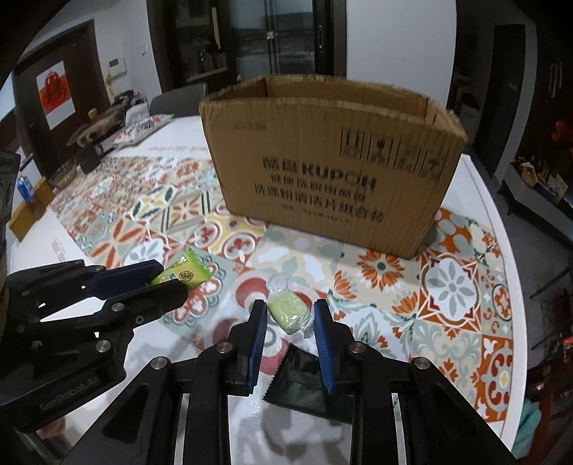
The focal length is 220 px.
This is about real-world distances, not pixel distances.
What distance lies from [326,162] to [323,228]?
0.083 m

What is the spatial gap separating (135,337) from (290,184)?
22.6 cm

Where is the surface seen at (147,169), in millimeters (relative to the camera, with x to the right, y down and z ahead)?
(-330, -180, 412)

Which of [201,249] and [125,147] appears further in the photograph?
[125,147]

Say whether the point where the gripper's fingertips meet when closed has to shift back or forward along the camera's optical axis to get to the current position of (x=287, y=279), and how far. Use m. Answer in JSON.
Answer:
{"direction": "forward", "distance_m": 0.088}

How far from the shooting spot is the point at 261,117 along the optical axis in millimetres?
155

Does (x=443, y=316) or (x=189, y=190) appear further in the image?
(x=189, y=190)

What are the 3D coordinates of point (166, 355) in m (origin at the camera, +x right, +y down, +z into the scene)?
(-0.117, 0.104, 0.168)

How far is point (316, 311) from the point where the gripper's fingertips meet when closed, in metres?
0.023

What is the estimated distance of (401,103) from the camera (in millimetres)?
205

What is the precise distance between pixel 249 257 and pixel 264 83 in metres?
0.240

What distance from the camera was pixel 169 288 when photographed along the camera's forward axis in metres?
0.110

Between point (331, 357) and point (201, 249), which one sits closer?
point (331, 357)

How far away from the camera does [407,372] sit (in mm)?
63

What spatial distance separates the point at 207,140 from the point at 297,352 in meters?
0.216

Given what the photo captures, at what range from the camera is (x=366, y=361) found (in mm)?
67

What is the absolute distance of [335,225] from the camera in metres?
0.223

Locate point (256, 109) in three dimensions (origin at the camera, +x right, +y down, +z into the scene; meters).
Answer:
(-0.026, -0.109, 0.150)

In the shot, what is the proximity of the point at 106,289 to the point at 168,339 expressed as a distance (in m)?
0.099

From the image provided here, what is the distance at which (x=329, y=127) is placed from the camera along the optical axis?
5.62 inches

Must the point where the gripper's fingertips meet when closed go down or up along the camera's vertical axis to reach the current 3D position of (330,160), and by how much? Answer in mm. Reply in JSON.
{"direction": "up", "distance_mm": 105}

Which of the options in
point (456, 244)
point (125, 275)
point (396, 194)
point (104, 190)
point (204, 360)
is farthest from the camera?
point (104, 190)

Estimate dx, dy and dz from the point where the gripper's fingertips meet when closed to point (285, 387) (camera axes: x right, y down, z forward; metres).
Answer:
(-0.004, 0.072, 0.016)

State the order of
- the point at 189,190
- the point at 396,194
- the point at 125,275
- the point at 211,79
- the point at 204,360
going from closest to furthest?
the point at 204,360 < the point at 125,275 < the point at 396,194 < the point at 189,190 < the point at 211,79

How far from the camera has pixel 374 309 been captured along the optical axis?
19.0 centimetres

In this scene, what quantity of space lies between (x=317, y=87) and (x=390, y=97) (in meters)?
0.095

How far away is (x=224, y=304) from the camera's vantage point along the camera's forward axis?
0.663 feet
